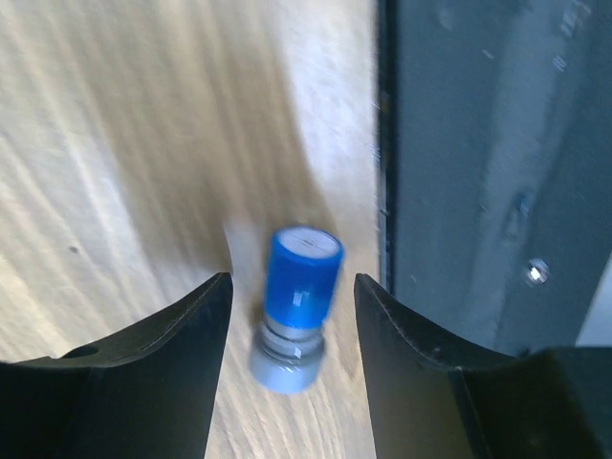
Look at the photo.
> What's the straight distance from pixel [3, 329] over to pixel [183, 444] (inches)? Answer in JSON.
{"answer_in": 4.2}
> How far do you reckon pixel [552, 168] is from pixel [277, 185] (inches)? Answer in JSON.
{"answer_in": 4.7}
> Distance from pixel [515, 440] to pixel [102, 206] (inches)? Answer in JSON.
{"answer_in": 5.2}
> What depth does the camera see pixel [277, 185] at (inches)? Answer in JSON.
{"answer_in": 5.5}
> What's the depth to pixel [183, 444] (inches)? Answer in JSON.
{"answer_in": 3.6}
